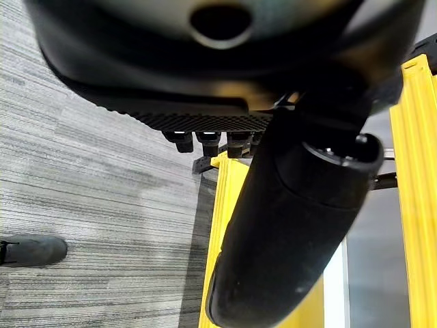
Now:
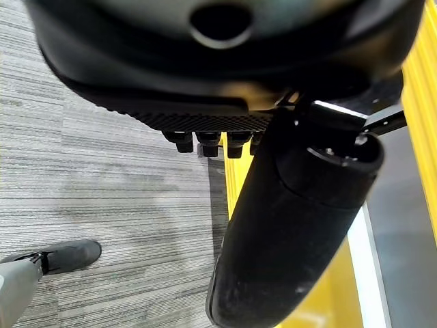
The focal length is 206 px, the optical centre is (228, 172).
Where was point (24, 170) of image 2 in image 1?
[8, 150]
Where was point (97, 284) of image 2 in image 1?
[53, 287]
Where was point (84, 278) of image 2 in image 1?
[40, 277]
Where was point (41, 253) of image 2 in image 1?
[1, 242]
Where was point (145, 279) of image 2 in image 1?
[106, 291]
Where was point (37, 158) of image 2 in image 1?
[25, 141]
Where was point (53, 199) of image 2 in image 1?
[30, 186]
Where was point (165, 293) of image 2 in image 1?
[124, 310]
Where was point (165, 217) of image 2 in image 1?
[144, 228]
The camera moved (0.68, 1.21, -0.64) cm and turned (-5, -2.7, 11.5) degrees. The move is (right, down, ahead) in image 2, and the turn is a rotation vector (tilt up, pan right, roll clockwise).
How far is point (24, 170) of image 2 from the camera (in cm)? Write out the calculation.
Same point in image 1: (8, 150)
Lens distortion: small
With the camera's turn undone = (8, 150) rotated by (5, 2.7, -11.5) degrees = (25, 175)
Parallax in y = 175 - 170 = 5 px, too small to triangulate
Depth by eye ≈ 48.4 cm
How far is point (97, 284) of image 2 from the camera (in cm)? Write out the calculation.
Same point in image 1: (53, 287)
Lens distortion: small
With the camera's turn undone = (53, 287) rotated by (5, 2.7, -11.5) degrees = (99, 290)
Parallax in y = 290 - 284 = 6 px, too small to triangulate
Depth by eye ≈ 50.6 cm
